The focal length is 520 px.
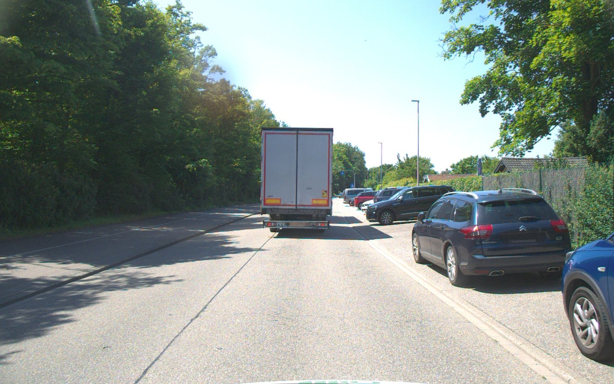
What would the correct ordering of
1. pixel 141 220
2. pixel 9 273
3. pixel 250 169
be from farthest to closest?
pixel 250 169
pixel 141 220
pixel 9 273

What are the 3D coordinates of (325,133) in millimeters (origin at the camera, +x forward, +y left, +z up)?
(17990, -465, 1846)

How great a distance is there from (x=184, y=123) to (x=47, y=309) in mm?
33624

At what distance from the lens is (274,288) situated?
332 inches

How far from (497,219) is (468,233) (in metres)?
0.49

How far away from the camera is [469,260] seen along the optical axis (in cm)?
801

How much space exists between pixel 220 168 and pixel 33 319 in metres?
44.8

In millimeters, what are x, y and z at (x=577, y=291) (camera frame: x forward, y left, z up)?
(5057, -2601, -955)

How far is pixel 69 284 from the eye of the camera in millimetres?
9635

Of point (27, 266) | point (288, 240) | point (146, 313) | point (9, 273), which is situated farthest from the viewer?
point (288, 240)

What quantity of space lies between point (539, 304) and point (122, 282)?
698cm

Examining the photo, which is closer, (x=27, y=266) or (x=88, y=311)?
(x=88, y=311)

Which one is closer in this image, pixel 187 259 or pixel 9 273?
pixel 9 273

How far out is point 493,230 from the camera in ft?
25.9

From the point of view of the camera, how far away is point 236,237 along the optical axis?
18.8 metres

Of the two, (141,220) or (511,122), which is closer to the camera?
(511,122)

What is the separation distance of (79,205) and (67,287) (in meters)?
13.1

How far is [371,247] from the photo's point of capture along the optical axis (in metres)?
15.1

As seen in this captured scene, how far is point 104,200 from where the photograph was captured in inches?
1067

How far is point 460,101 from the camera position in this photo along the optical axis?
64.9 feet

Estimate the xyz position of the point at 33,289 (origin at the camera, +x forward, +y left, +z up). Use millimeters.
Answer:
(8819, 4752, -1628)

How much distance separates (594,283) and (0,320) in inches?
278

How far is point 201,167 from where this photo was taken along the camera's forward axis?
129ft
